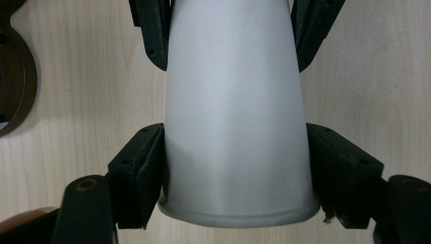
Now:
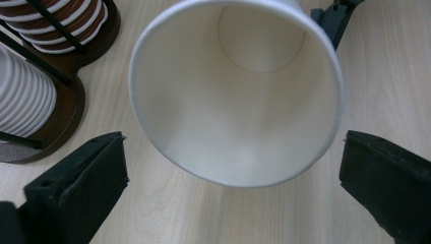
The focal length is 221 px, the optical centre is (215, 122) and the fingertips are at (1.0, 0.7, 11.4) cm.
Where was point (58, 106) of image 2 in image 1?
[4, 71]
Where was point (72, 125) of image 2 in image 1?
[29, 90]
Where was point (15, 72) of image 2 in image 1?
out of view
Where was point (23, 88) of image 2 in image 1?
out of view
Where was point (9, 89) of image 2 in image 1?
out of view
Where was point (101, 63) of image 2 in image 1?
[33, 6]
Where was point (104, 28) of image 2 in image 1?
out of view
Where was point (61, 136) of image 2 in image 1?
[22, 105]
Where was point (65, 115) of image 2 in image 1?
[15, 80]
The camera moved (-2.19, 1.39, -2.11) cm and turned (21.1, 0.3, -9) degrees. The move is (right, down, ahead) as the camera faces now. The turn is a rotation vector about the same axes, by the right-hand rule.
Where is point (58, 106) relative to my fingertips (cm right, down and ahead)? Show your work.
Same point in image 1: (4, 71)
Lens distortion: small
Without the rotation = (4, 71) rotated by (-21.1, -0.3, 9) degrees = (15, 122)
Parallax in x = 15 - 58 = -43 px
Pixels from centre = 15 - 215 = -200 px
Depth = (focal length * move right - pixels from centre * move ahead) / parallax = (221 * (-2.19) - (-200) * (-2.11)) / (-43) = (-483.99 - 422) / (-43) = -905.99 / (-43) = 21.1 cm
Right of the camera ~ -15.2 cm
Down from the camera ~ -1.6 cm
Offset = (right, down, depth) - fingertips = (-15.2, -1.6, 21.1) - (1.0, 0.7, 11.4) = (-16.2, -2.3, 9.7) cm
Is that point where the fingertips would close? no
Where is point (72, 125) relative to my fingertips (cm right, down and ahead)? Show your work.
Same point in image 1: (29, 90)
Lens distortion: small
Without the rotation = (29, 90) rotated by (-21.1, -0.3, 9) degrees = (30, 143)
Parallax in x = 30 - 72 = -42 px
Pixels from centre = 30 - 215 = -185 px
Depth = (focal length * move right - pixels from centre * move ahead) / parallax = (221 * (-2.19) - (-185) * (-2.11)) / (-42) = (-483.99 - 390.35) / (-42) = -874.34 / (-42) = 20.8 cm
Right of the camera = (x - centre x) * depth / focal length = (72 - 215) * 20.8 / 221 = -13.5 cm
Down from the camera = (y - centre y) * depth / focal length = (125 - 122) * 20.8 / 221 = 0.3 cm
Offset = (right, down, depth) - fingertips = (-13.5, 0.3, 20.8) - (1.0, 0.7, 11.4) = (-14.5, -0.4, 9.4) cm
Is that point where the fingertips would close? no
